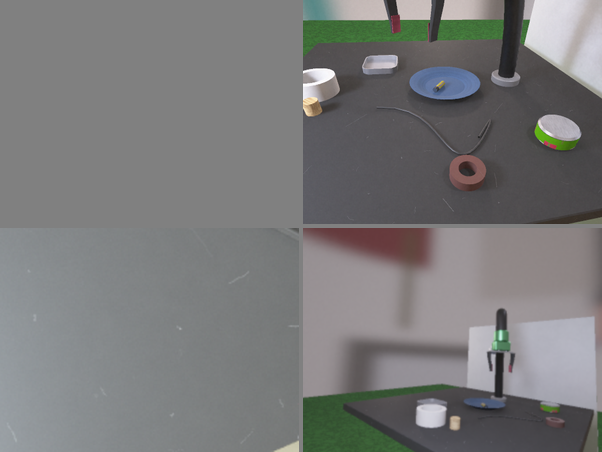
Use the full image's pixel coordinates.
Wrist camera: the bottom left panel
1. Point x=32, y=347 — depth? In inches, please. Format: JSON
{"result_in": 13.3}
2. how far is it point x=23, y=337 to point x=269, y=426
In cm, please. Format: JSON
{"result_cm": 20.6}
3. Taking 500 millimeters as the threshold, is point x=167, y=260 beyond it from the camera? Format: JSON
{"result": false}
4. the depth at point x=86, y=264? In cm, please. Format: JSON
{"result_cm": 30.2}
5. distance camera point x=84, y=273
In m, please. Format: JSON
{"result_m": 0.306}
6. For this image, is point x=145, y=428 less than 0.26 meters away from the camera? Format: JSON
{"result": false}
